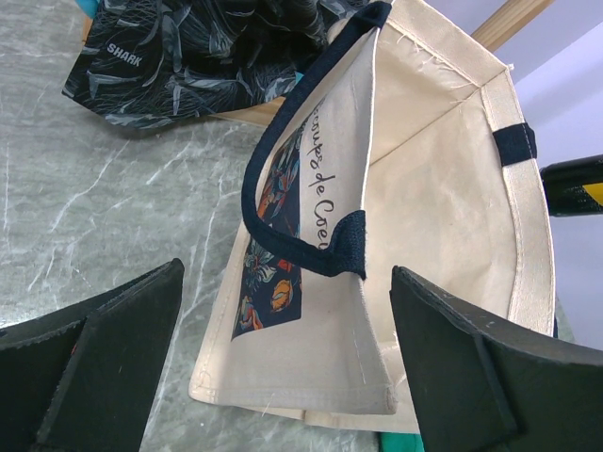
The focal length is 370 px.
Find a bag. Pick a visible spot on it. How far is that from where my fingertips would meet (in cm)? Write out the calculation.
Where the fingertips would meet: pixel (285, 272), depth ≈ 14.9 cm
Bag: pixel (399, 148), depth ≈ 45.7 cm
Ahead = object depth − fingertip depth = 45.7 − 14.9 = 30.8 cm
Right of the fingertips ≈ 12.8 cm
Down from the fingertips ≈ -11.7 cm
Total distance = √(ahead² + right² + down²) = √(30.8² + 12.8² + (-11.7)²) = 35.3 cm
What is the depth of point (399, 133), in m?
0.44
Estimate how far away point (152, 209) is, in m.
0.40
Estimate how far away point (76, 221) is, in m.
0.35
